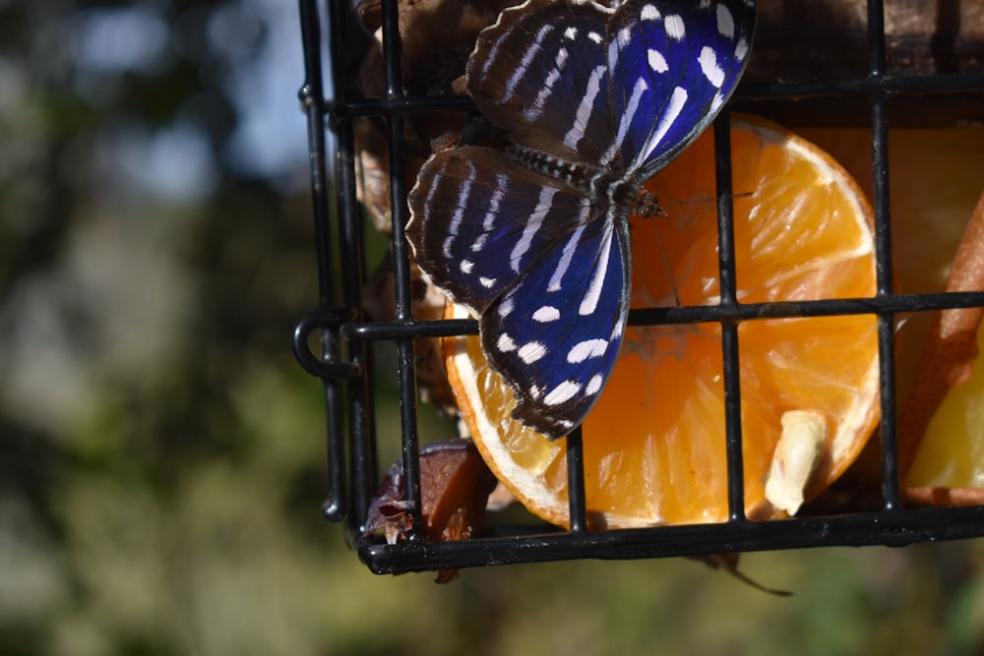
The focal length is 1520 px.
Query: Estimate the camera's range to the spot at pixel [587, 3]. A rough figure will do. Don't use digits.
Result: Twenty-three centimetres.
Query: How far do you reckon the orange slice at [686, 362] is from the spot at pixel [587, 3]? A rough figure will do. Don't use digits.
Result: Six centimetres.
Query: Estimate how far the spot at pixel [640, 449] lies from the spot at pixel [581, 164] in the physical scene. A rough figure will do. Don't use digits.
Result: Five centimetres.
